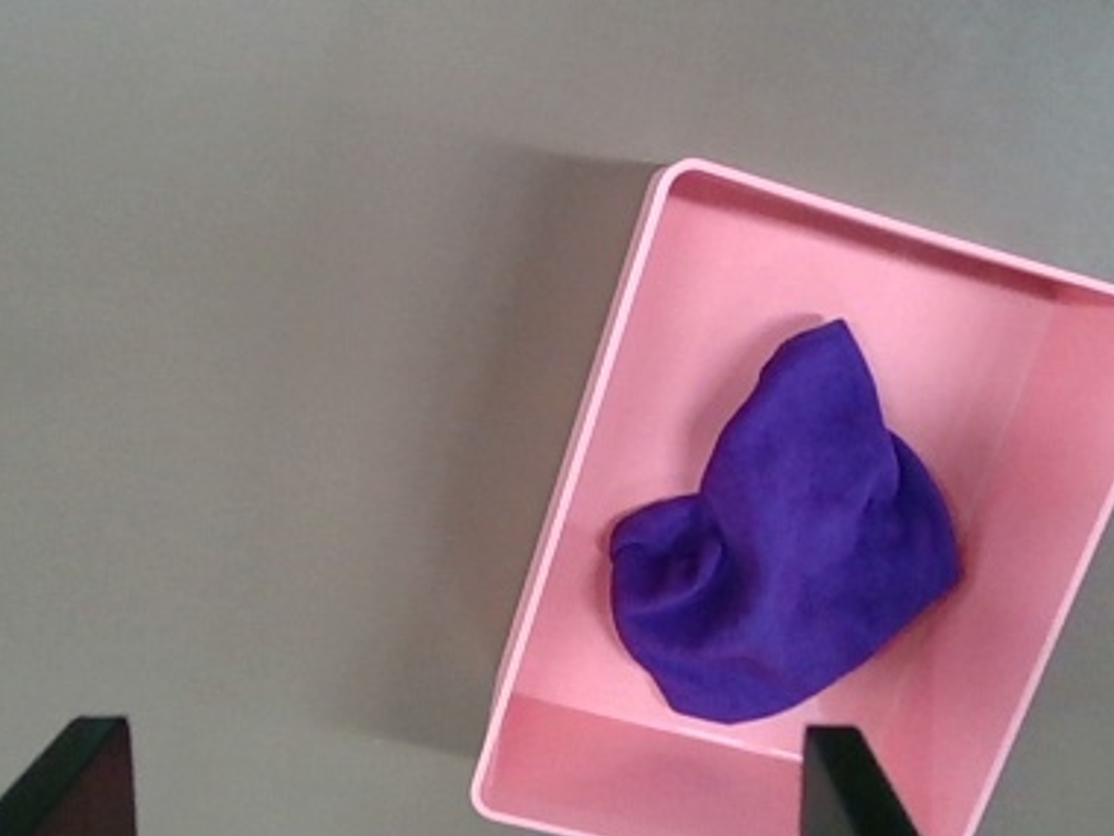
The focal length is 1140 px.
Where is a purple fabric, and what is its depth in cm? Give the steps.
Location: (760, 582)
Opposite edges: (630, 653), (901, 442)
Span in pixels = √((901 − 630)² + (653 − 442)²) = 343 px
Real span ≈ 18.2 cm
Depth = focal length × real span / span in pixels = 1140 × 18.2 / 343 = 60.5 cm
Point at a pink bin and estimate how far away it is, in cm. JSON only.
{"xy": [1021, 374], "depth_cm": 60.0}
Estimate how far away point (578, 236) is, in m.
0.574
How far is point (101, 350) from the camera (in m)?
0.580
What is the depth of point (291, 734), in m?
0.636
